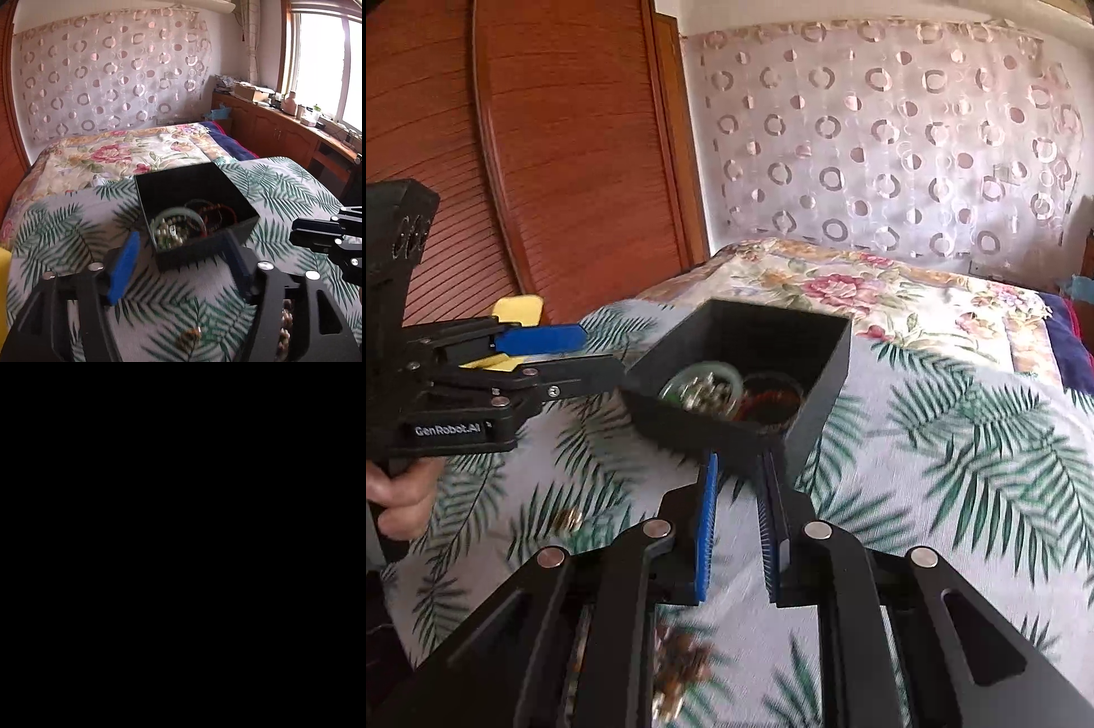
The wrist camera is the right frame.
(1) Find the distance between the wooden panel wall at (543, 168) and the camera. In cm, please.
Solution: 75.7 centimetres.
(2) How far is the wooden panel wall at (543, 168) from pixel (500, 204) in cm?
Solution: 17.4 centimetres.
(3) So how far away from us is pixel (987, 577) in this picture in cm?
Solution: 12.2 centimetres.
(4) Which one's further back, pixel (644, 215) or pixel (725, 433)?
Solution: Pixel (644, 215).
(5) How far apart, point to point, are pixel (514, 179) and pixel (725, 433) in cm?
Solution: 93.2 centimetres.
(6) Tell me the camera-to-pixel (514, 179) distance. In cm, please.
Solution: 68.9 centimetres.
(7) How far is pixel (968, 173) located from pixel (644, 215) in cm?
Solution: 165.5 centimetres.
